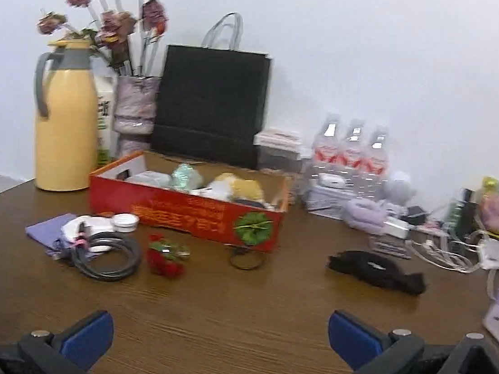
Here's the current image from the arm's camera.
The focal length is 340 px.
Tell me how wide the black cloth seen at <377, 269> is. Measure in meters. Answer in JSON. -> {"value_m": 0.047}
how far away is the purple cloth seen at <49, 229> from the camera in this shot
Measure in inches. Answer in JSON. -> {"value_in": 18.6}
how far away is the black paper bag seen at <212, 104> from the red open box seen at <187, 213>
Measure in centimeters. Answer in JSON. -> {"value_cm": 32.1}
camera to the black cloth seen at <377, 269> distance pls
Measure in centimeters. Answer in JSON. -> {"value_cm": 46.3}
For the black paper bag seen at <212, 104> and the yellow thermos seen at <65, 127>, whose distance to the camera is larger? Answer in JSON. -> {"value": "black paper bag"}
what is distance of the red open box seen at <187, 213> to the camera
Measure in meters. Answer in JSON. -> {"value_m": 0.519}
